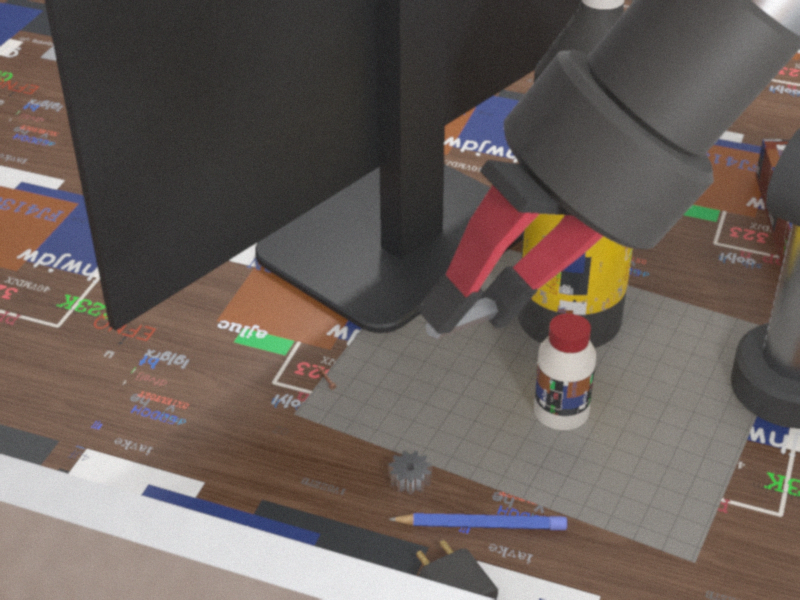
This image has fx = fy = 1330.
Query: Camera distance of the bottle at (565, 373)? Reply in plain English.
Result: The bottle at (565, 373) sits about 38.7 in away.
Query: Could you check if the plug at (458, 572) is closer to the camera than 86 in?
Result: yes
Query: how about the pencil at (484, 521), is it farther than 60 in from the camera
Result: no
